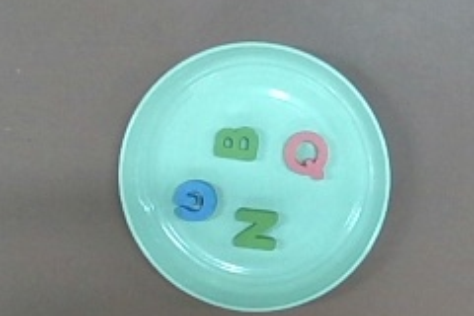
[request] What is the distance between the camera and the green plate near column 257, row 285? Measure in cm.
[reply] I'd say 58.4 centimeters.
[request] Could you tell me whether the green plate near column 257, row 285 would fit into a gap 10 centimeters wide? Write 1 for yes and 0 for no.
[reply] 0
